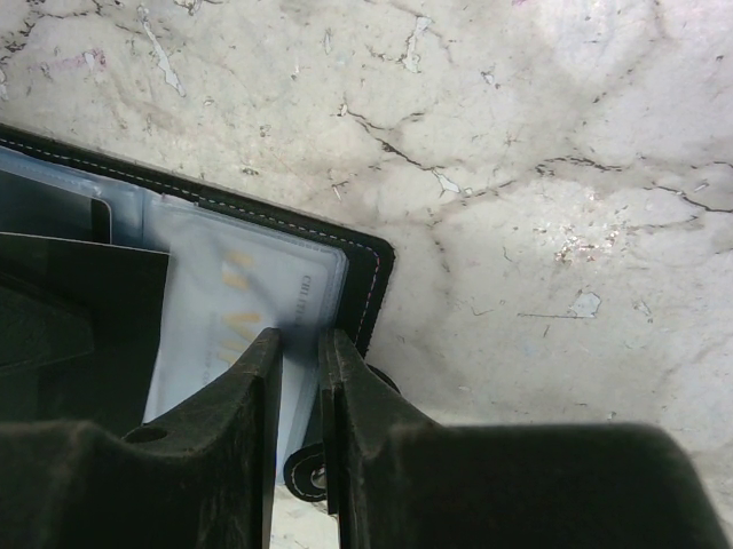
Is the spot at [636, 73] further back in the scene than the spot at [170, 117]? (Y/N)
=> N.
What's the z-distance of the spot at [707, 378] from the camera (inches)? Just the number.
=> 5.5
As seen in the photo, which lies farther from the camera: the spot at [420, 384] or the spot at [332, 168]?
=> spot at [420, 384]
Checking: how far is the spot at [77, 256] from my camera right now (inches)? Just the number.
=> 5.4
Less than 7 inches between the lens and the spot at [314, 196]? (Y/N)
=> Y.
